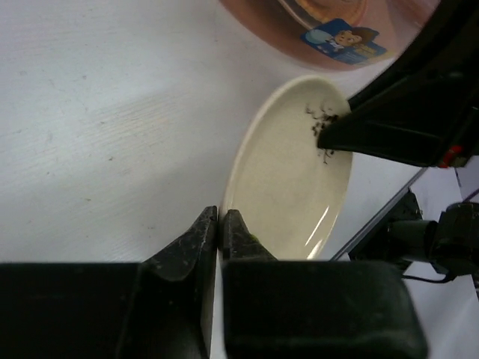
Determine which is closer to the fingertips between the cream plate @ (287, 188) and the small blue sticker. The cream plate.
